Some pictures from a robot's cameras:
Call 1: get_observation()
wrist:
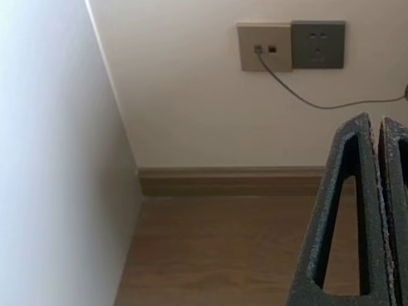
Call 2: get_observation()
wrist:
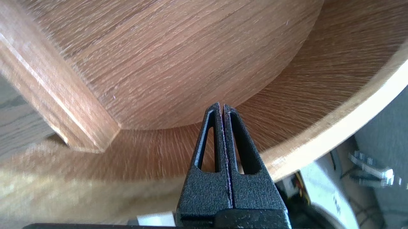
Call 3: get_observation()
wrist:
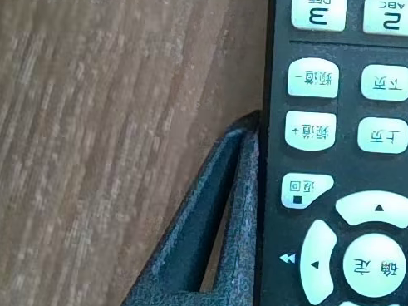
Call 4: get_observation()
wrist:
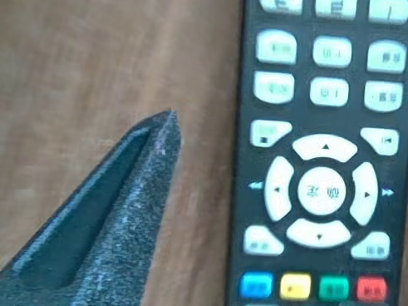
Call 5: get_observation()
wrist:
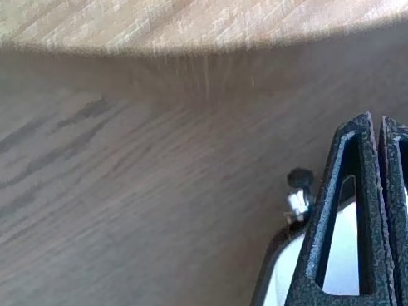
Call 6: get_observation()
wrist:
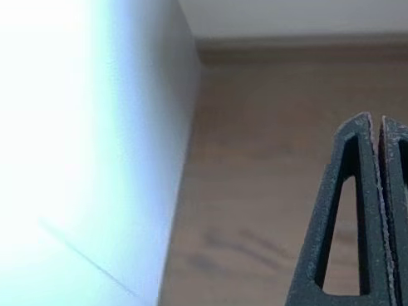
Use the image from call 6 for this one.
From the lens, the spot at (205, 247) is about one hundred centimetres away.
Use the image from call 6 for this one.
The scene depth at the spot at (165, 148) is ninety-two centimetres.
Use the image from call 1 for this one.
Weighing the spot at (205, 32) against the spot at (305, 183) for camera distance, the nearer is the spot at (205, 32).
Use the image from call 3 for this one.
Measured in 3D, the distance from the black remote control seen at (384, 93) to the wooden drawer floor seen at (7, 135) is nine centimetres.
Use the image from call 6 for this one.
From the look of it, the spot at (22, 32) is fifty-five centimetres from the camera.
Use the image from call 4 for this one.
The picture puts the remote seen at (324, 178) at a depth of fourteen centimetres.
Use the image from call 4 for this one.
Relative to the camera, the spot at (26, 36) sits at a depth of seventeen centimetres.
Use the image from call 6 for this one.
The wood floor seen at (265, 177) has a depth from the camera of one hundred one centimetres.
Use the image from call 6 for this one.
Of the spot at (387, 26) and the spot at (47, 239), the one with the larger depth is the spot at (387, 26).
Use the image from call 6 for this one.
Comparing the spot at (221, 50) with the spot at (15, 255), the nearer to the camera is the spot at (15, 255).
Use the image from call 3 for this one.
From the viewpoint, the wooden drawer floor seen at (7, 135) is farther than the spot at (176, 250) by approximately six centimetres.
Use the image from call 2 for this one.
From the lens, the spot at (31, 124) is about sixty-four centimetres away.
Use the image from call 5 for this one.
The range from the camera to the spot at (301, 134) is seventy-one centimetres.
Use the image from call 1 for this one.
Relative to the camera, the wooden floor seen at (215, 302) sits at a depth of ninety-four centimetres.
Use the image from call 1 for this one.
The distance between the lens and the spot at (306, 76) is ninety centimetres.
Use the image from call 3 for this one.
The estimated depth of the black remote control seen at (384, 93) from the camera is nine centimetres.
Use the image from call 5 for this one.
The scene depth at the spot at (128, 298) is seventy-four centimetres.
